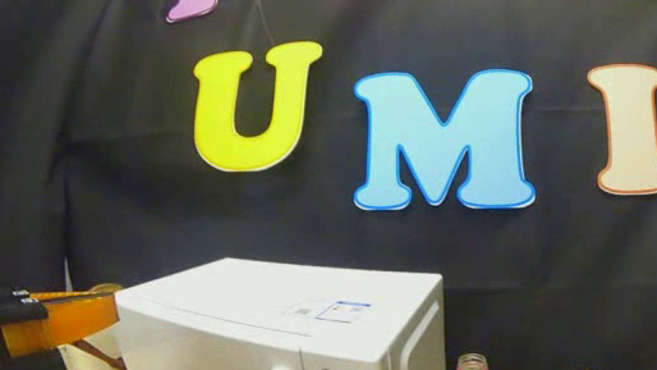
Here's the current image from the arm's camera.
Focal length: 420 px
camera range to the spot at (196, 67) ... 102 cm
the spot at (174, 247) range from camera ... 101 cm
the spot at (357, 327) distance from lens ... 39 cm
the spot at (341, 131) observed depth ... 87 cm
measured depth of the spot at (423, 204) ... 79 cm
